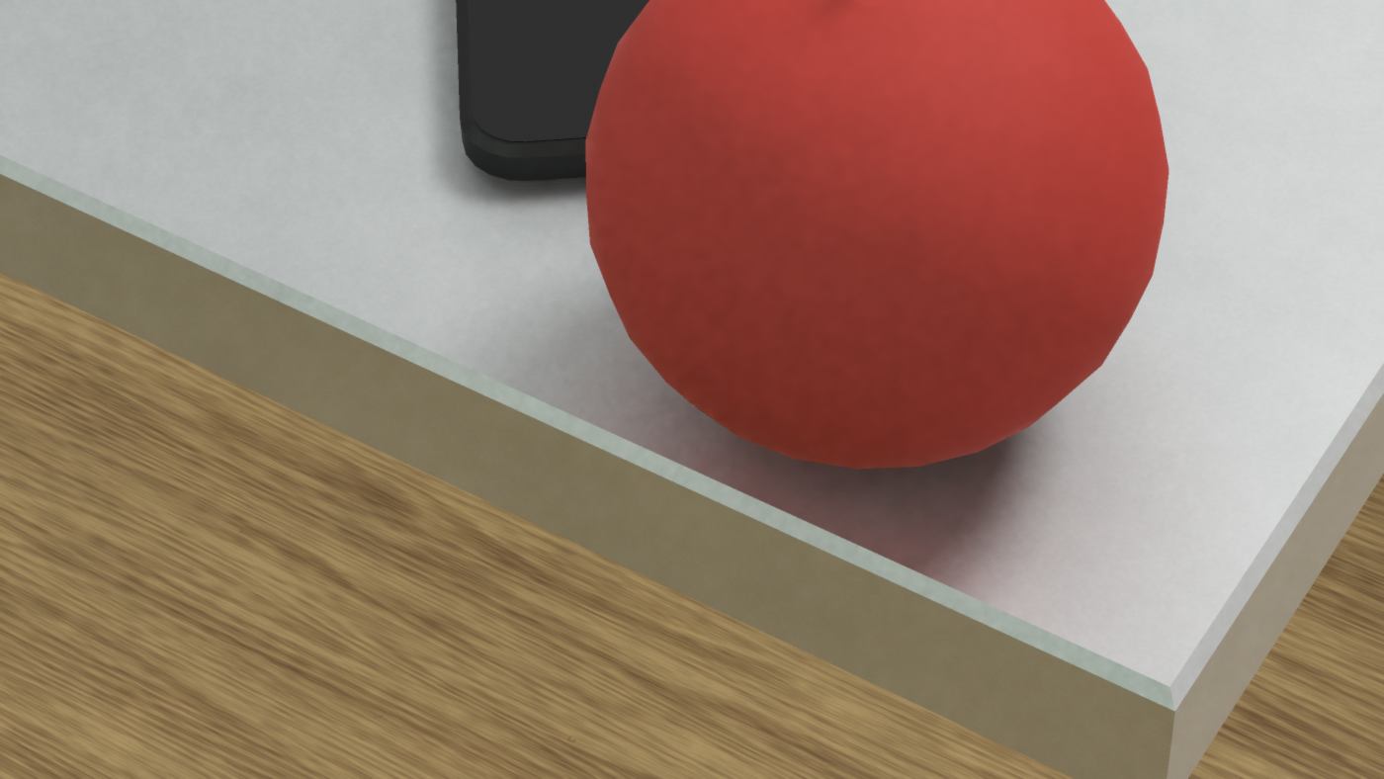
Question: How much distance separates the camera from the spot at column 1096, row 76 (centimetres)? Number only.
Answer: 45.1

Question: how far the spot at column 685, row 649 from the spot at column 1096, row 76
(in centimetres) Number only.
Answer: 120.7

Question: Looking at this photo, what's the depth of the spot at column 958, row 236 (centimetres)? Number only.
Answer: 43.9

